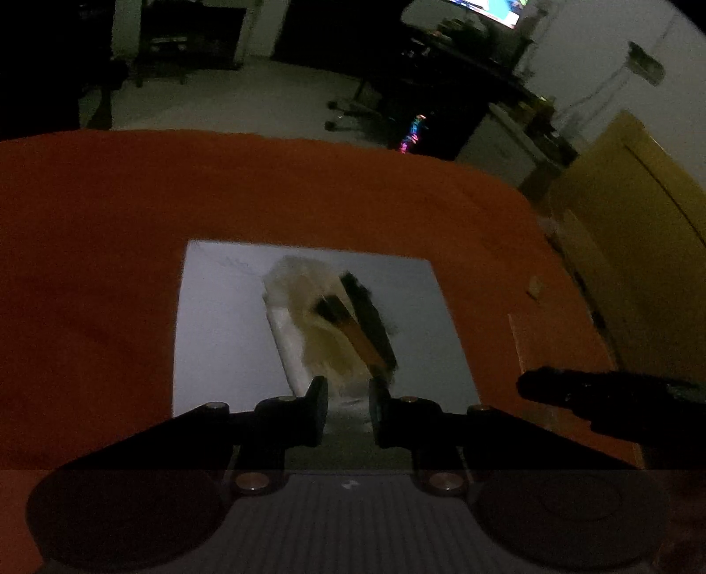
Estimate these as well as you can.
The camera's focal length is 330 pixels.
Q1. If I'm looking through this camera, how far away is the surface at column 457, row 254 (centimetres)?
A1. 56.8 cm

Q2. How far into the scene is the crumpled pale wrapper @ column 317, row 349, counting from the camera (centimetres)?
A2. 31.7 cm

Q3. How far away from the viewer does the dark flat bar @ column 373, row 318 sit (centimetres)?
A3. 37.3 cm

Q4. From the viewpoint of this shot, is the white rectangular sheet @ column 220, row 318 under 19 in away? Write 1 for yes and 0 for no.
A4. 1

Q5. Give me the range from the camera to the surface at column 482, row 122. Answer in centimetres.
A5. 105.2 cm

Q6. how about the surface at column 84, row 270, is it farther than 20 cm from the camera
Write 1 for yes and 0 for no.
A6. 1

